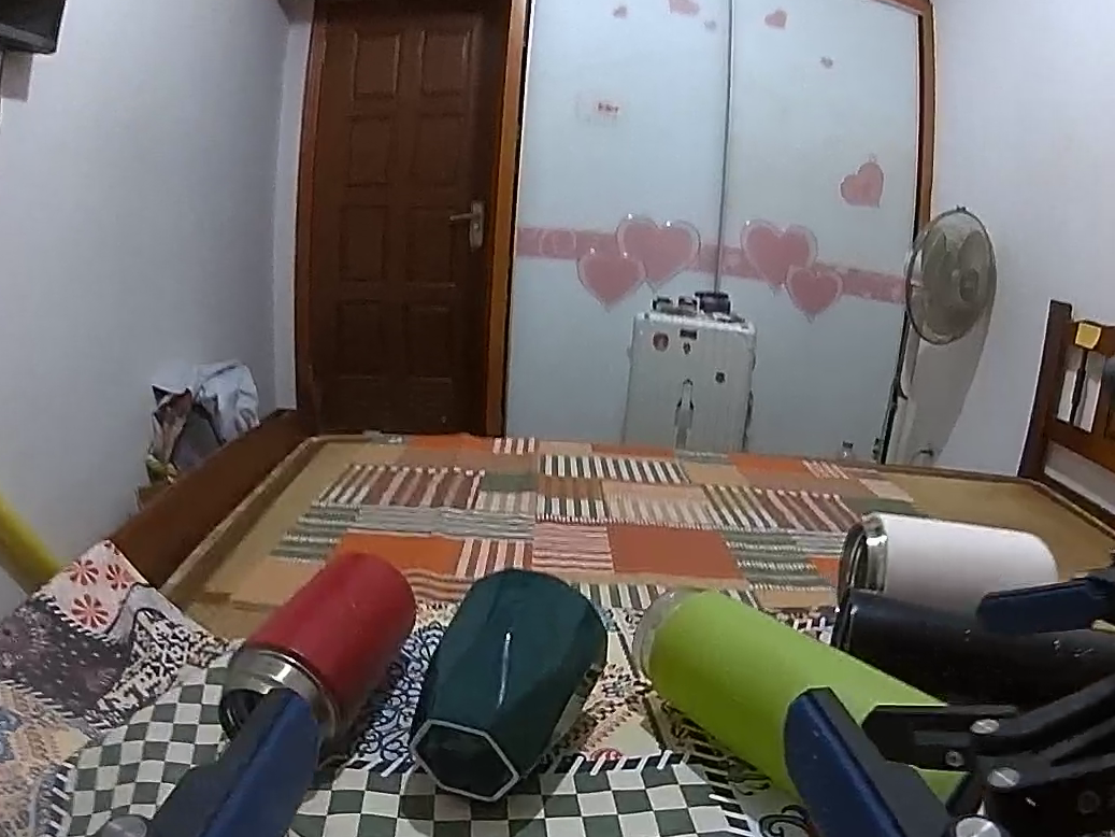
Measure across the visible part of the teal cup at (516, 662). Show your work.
Physical span ≈ 10.4 cm
Endpoints: (447, 793), (561, 579)
Span in the image = √((561 − 447)² + (793 − 579)²) = 242 px
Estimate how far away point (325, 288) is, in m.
2.650
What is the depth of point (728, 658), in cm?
27.4
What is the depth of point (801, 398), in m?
2.266
